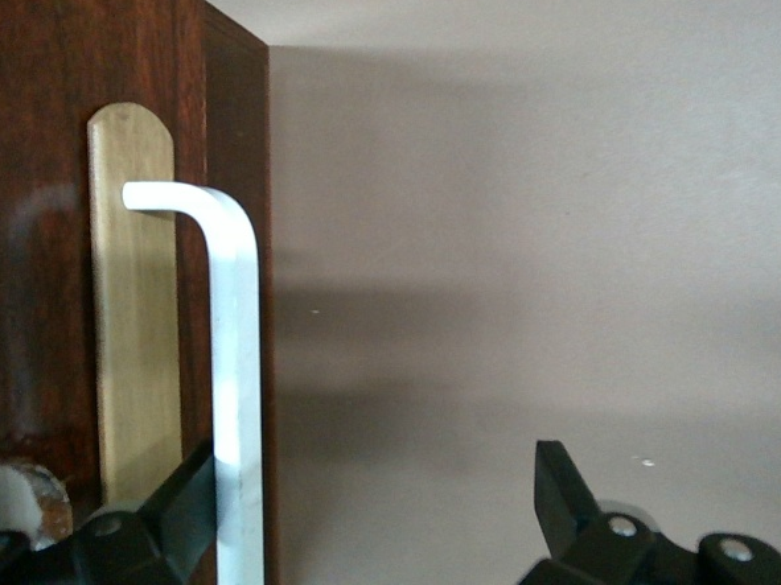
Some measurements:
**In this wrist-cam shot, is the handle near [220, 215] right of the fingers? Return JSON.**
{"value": false}

